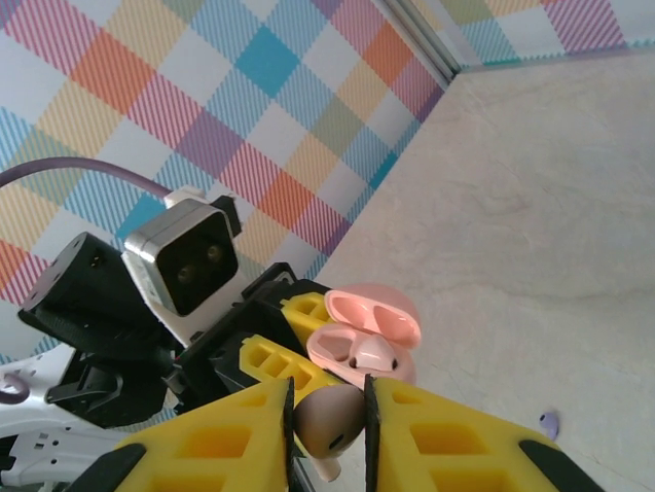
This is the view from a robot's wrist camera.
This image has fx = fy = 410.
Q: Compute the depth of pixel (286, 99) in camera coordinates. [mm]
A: 730 mm
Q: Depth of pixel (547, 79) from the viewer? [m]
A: 0.610 m
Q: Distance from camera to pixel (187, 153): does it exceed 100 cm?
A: no
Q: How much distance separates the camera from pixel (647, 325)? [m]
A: 0.360 m
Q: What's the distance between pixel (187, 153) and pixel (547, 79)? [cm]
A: 58.3 cm
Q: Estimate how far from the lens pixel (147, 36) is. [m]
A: 0.613 m
